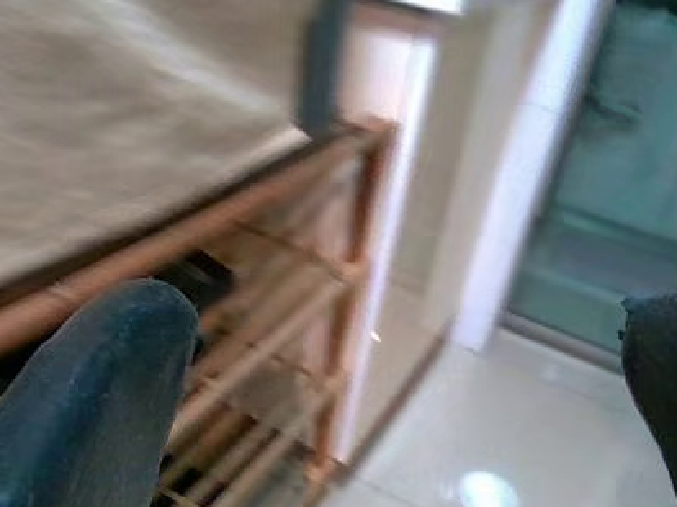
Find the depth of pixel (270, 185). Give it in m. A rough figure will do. about 0.57m
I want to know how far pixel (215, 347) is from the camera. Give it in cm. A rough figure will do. about 66cm
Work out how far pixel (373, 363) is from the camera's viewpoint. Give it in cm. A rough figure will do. about 95cm
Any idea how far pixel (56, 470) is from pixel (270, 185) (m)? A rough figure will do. about 0.52m
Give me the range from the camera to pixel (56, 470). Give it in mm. about 61mm
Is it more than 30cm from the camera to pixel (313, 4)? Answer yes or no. yes
